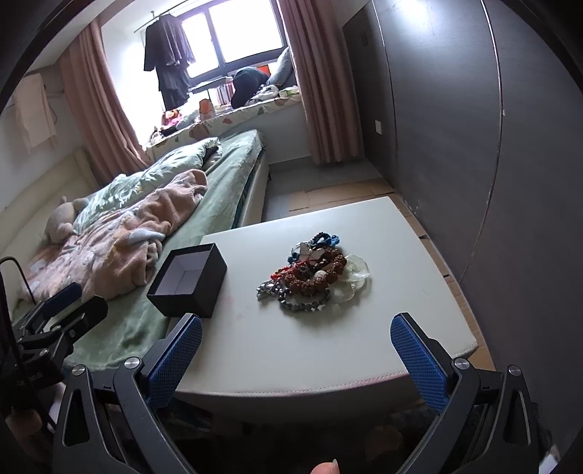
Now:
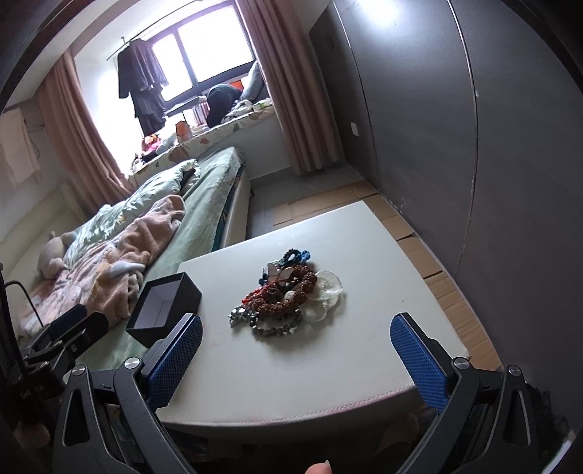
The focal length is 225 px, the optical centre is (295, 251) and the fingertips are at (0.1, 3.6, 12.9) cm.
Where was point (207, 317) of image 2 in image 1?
[232, 290]
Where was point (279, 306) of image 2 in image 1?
[311, 283]
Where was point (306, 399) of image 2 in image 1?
[332, 372]
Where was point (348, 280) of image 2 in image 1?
[375, 266]
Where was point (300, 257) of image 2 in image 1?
[330, 240]
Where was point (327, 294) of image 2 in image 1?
[355, 276]
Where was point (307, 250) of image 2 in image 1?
[336, 235]
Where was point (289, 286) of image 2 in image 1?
[318, 266]
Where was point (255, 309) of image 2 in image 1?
[286, 284]
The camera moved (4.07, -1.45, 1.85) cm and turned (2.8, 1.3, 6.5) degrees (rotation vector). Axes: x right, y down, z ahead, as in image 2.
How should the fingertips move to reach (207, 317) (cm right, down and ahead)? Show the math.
In image 1: (232, 290)
Lens distortion: too large to triangulate
Estimated depth: about 33.9 cm
Right of the camera: about -14.5 cm
Down from the camera: about 10.8 cm
Offset = (right, down, depth) - fingertips = (-14.5, 10.8, 33.9) - (0.1, 3.6, 12.9) = (-14.6, 7.2, 21.0) cm
Between the fingers? no
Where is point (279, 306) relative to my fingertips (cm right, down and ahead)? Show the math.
In image 1: (311, 283)
Lens distortion: small
Without the rotation = (311, 283) rotated by (-2.8, -1.3, -6.5) degrees = (310, 292)
Parallax in x = 310 - 279 = 31 px
Pixels from centre = 310 - 295 = 15 px
Depth = (focal length * move right - pixels from centre * move ahead) / parallax = (225 * 4.07 - 15 * 1.85) / 31 = (915.75 - 27.75) / 31 = 888 / 31 = 28.6 cm
Right of the camera: about -2.1 cm
Down from the camera: about 7.2 cm
Offset = (right, down, depth) - fingertips = (-2.1, 7.2, 28.6) - (0.1, 3.6, 12.9) = (-2.2, 3.6, 15.7) cm
Between the fingers? no
